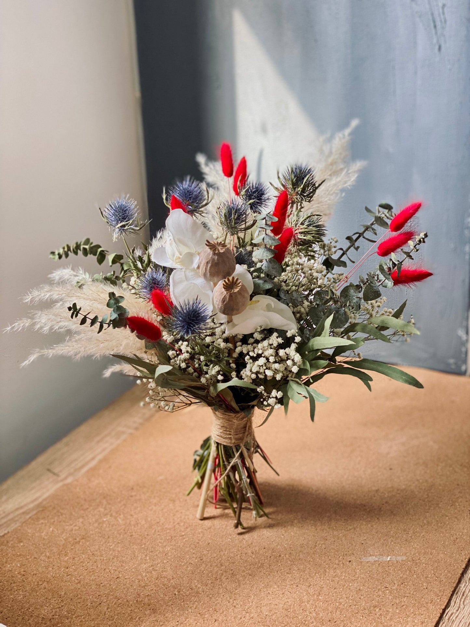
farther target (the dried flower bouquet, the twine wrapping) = the twine wrapping
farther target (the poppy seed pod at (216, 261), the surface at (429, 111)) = the surface at (429, 111)
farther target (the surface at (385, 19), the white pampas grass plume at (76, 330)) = the surface at (385, 19)
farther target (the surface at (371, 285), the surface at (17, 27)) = the surface at (17, 27)
